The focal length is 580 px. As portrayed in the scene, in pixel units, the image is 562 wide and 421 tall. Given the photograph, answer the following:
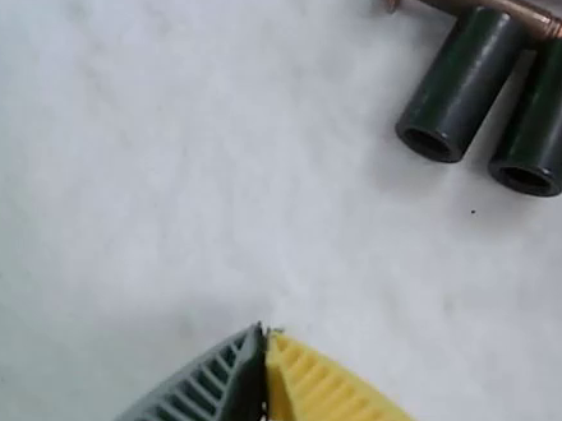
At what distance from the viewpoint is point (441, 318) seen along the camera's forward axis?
0.136 metres

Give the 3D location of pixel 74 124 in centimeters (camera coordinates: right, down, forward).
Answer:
(-5.4, -2.3, 15.5)

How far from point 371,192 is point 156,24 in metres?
0.074

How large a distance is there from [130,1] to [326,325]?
10.3cm

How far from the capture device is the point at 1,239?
149 millimetres

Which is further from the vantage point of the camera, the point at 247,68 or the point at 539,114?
the point at 247,68

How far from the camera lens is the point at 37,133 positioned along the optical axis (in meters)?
0.155

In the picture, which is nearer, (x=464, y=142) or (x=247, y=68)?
(x=464, y=142)

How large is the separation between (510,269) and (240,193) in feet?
0.226

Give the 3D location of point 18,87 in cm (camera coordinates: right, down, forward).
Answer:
(-7.0, -3.3, 15.9)

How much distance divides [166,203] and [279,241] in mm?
31

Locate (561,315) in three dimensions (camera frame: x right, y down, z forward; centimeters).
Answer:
(6.6, 2.5, 13.4)

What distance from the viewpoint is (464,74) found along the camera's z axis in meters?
0.134

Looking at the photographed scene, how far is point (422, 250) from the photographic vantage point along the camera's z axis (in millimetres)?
140

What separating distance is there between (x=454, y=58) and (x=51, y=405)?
12.6 centimetres

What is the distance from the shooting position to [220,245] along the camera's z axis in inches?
5.69

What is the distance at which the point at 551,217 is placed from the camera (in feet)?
0.457

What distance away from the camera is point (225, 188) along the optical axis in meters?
0.148

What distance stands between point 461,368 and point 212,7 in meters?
0.114

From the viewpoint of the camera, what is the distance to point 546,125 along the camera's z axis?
130 mm
